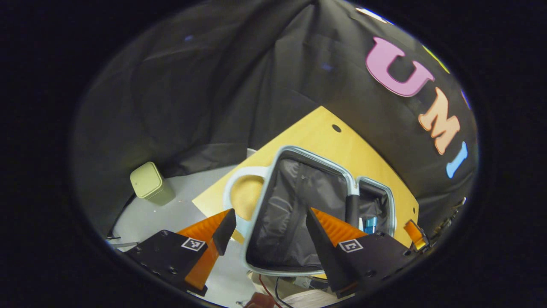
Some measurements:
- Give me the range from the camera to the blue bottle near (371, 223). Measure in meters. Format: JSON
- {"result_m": 0.299}
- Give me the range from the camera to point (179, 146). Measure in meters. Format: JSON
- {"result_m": 0.629}
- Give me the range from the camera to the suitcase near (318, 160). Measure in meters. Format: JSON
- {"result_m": 0.321}
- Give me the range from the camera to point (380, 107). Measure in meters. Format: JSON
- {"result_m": 0.469}
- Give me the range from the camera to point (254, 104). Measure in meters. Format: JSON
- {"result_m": 0.764}
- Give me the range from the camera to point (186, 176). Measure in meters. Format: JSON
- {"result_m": 0.900}
